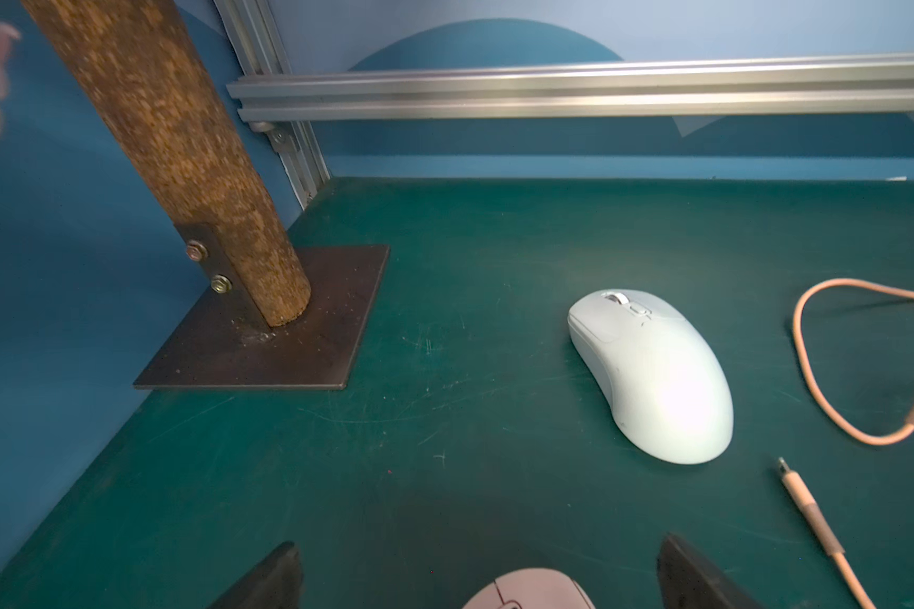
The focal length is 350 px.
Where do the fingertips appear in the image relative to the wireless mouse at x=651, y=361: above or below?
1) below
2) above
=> 1)
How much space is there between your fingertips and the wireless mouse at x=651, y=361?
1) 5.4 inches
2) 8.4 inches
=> 1)
